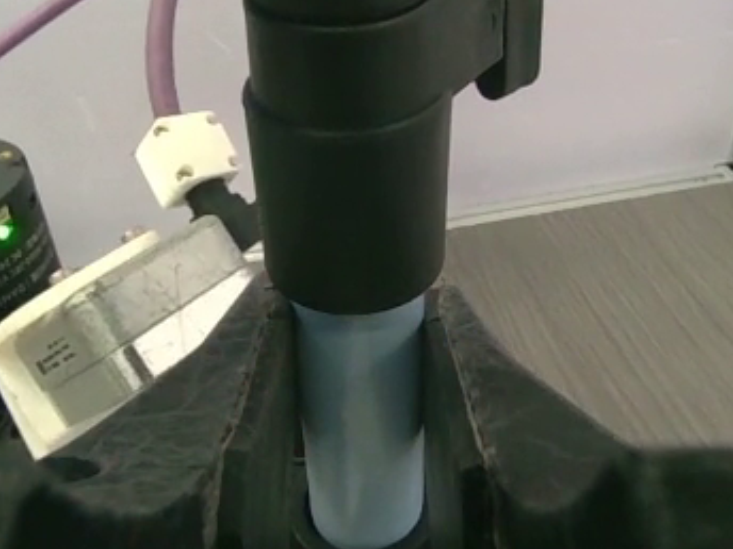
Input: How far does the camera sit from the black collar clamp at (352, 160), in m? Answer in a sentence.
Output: The depth is 0.103 m.
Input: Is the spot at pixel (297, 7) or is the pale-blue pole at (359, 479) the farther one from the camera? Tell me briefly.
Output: The pale-blue pole at (359, 479), by depth.
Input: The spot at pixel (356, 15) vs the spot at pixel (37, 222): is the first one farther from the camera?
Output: No
